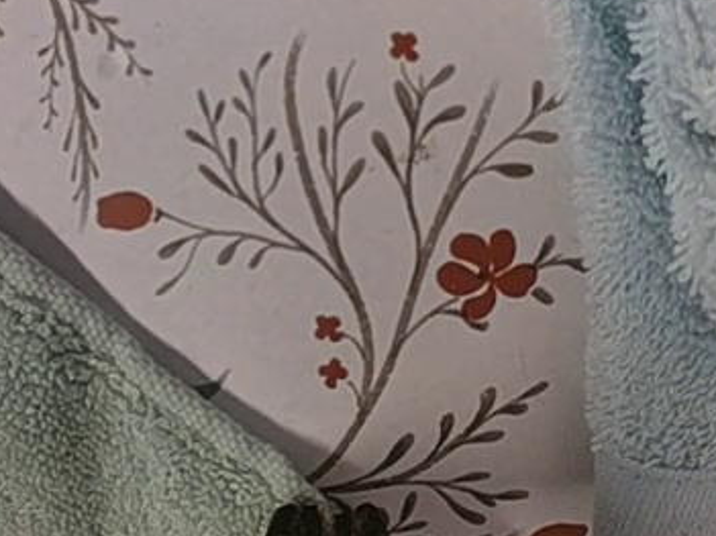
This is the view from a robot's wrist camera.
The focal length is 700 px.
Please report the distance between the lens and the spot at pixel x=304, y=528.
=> 3.5 inches.
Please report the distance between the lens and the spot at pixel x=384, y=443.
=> 4.0 inches.
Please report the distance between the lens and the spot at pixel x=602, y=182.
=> 3.2 inches.
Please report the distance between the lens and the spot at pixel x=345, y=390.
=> 3.9 inches.
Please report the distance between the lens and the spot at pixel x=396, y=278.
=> 3.7 inches.
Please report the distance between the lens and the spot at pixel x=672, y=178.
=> 2.7 inches.
